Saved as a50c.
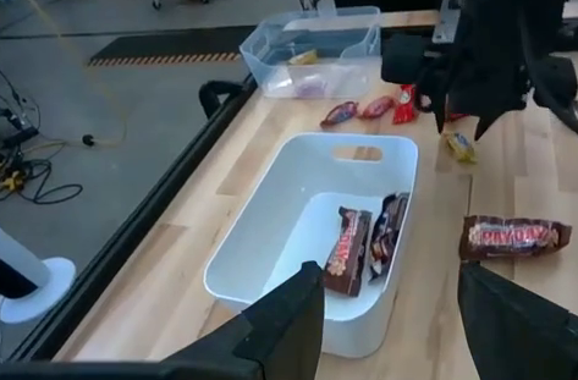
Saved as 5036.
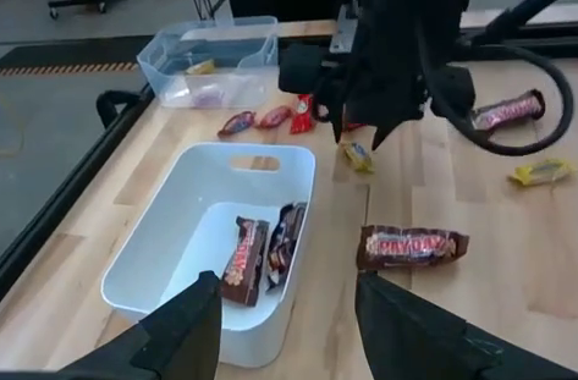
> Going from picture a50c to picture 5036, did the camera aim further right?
yes
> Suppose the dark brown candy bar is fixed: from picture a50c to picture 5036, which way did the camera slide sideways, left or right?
right
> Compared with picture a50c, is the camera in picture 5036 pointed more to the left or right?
right
